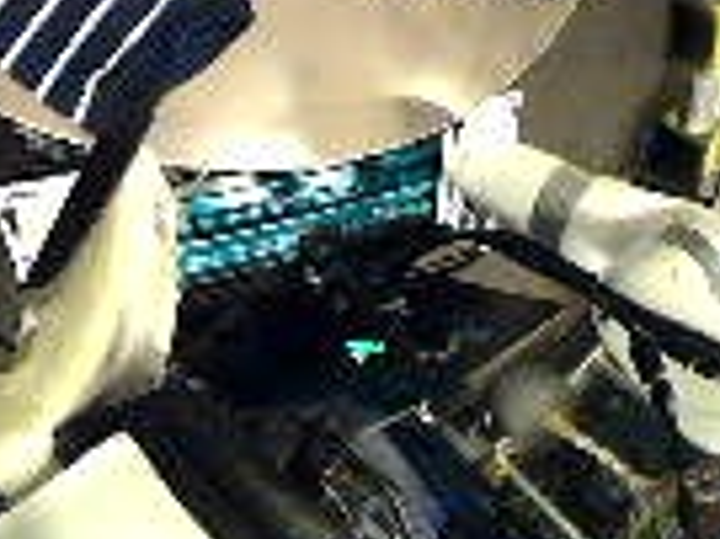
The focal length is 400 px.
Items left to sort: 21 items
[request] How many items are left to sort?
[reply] There are 21 items left to sort.
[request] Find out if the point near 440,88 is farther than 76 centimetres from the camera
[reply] No
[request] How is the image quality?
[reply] The image is blurry and low in detail, with harsh contrast and washed-out bright areas.
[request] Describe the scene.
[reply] A cluttered view shows a large beige rounded surface at the top, with dark navy material with white stripes at the upper left. Below it is a teal patterned area and a dark, jumbled region with a small bright green spot. Pale, rounded shapes sit on both sides, and the one on the right has a grey band.
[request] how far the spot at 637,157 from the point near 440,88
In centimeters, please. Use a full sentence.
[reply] The distance separating the spot at 637,157 and the point near 440,88 is roughly 292.9 centimetres.
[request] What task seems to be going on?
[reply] No clear task can be made out from this blurry view.
